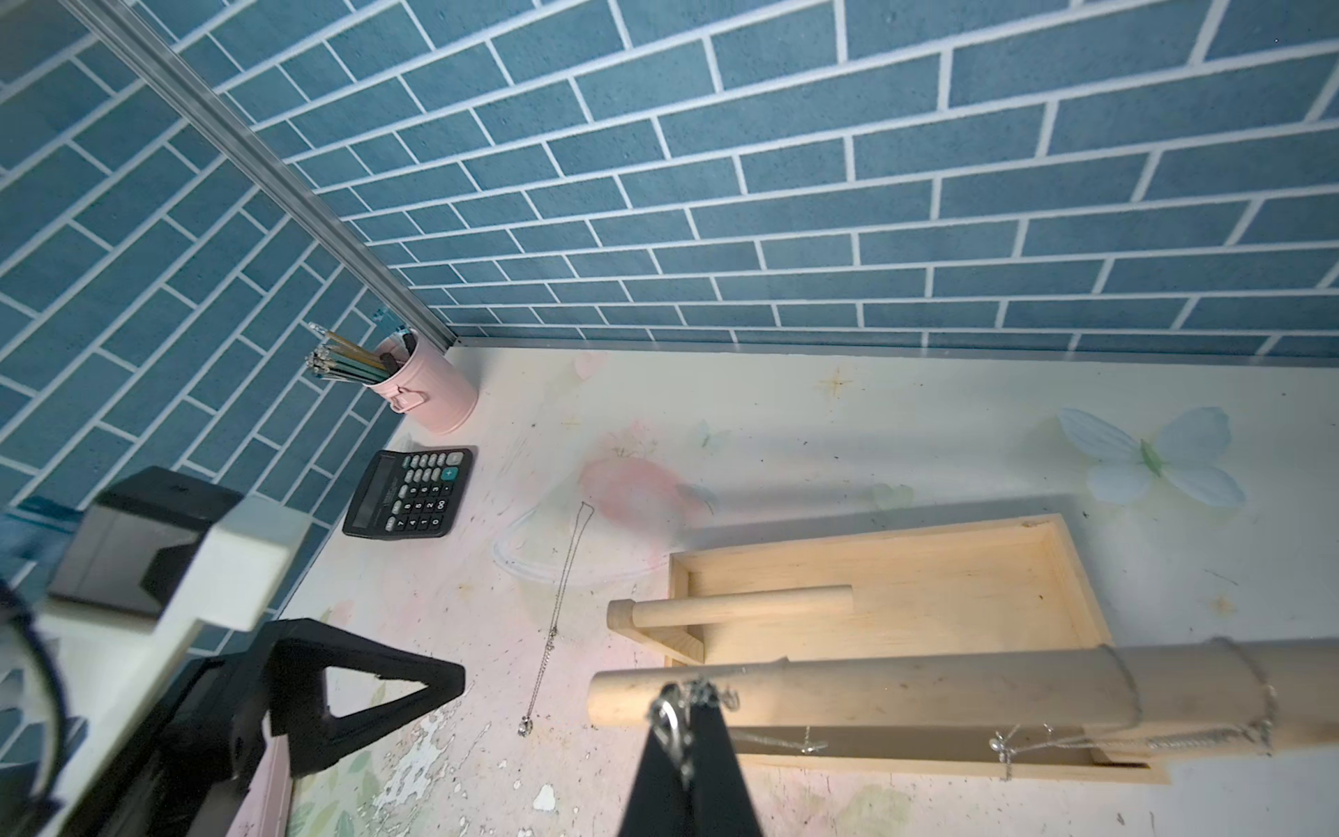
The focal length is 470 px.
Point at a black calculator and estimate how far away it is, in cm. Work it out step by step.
Pixel: (411, 486)
Edges: (407, 453), (409, 538)
Size in the image = √((409 − 407)² + (538 − 453)²) = 85 px
Physical size ≈ 11.8 cm
Distance from the camera = focal length × physical size / size in the image = 470 × 11.8 / 85 = 65.2 cm
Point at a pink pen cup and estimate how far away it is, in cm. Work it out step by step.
Pixel: (425, 390)
Edges: (396, 411), (444, 357)
Size in the image = √((444 − 396)² + (411 − 357)²) = 72 px
Physical size ≈ 9.4 cm
Distance from the camera = focal length × physical size / size in the image = 470 × 9.4 / 72 = 61.4 cm
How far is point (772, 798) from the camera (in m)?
0.349
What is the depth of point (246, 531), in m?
0.150
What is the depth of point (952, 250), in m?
0.409
